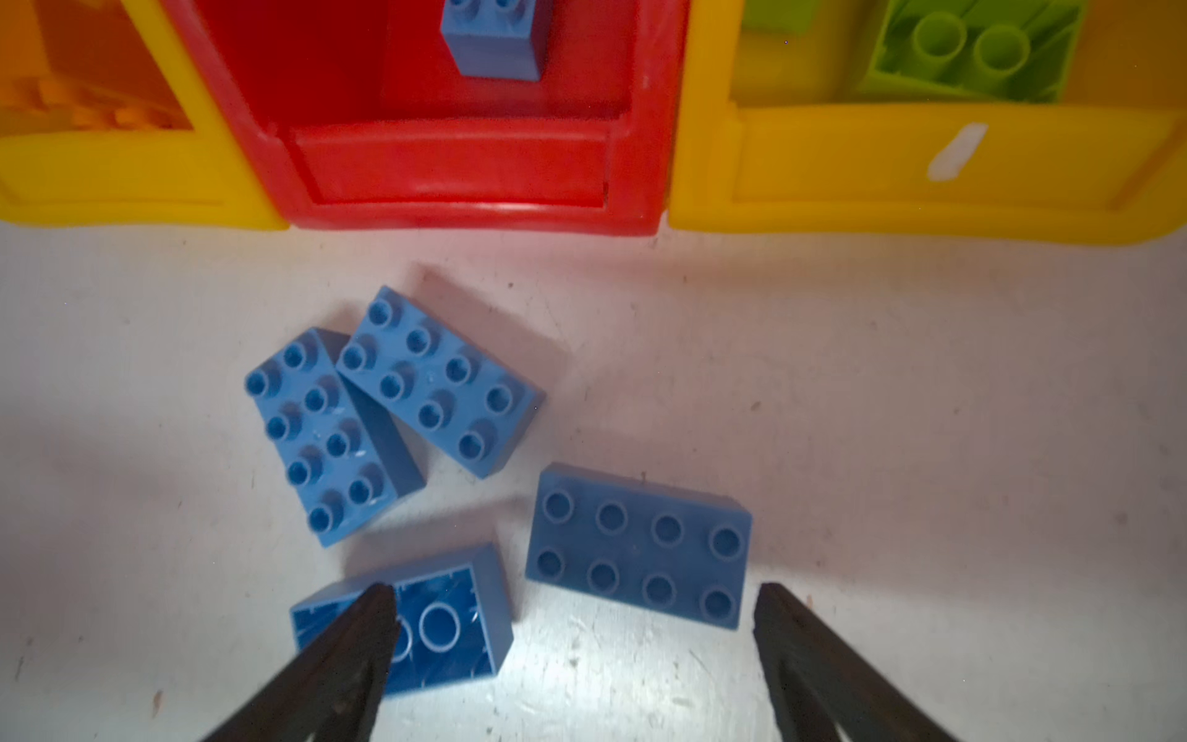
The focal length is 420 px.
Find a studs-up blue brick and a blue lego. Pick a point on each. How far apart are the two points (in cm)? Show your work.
Studs-up blue brick: pixel (640, 545), depth ≈ 12.5 cm
Blue lego: pixel (492, 32), depth ≈ 14.1 cm
Difference in the image plane ≈ 16.3 cm
Depth difference = 14.1 - 12.5 = 1.6 cm
Total distance = √(difference in the image plane² + depth difference²) = √(16.3² + 1.6²) = 16.4 cm
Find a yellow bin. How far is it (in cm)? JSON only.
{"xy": [789, 158], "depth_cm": 10.8}
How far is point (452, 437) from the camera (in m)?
0.135
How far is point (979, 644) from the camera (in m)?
0.128
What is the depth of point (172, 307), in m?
0.174
